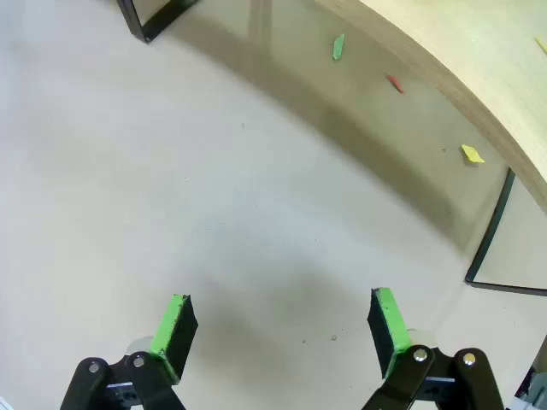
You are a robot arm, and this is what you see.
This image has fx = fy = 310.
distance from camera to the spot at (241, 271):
0.237 m.
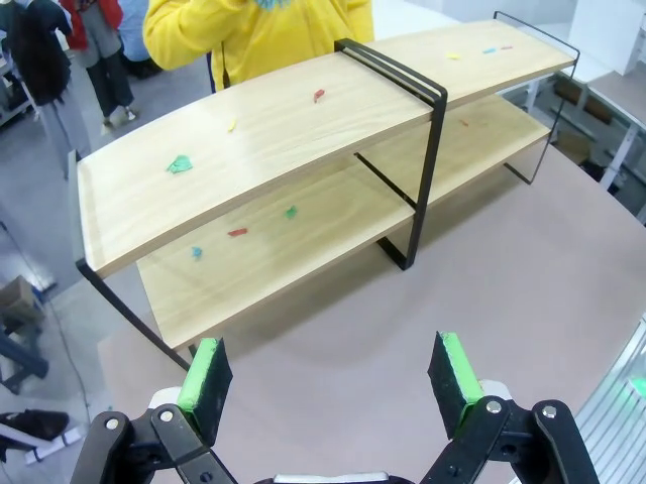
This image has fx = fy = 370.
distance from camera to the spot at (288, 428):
0.509 m.
